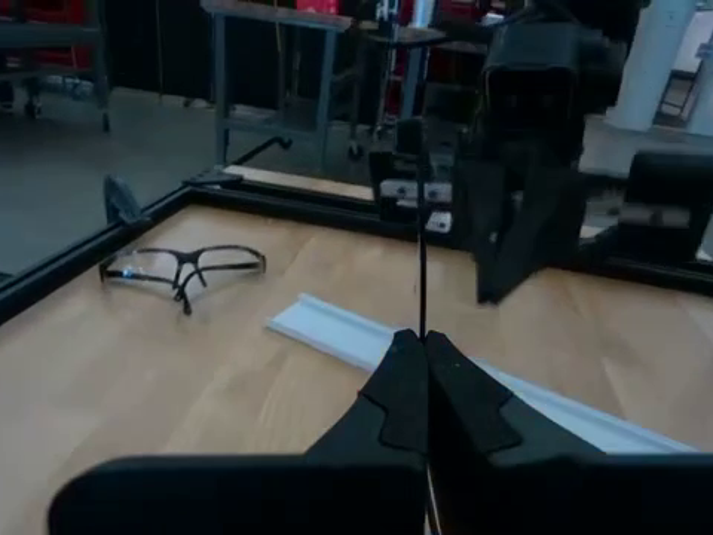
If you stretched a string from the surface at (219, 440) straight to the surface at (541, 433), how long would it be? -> The distance is about 268 mm.
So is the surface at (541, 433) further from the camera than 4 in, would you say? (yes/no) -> no
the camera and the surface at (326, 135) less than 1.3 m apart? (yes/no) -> no
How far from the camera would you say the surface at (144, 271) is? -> Around 454 mm.
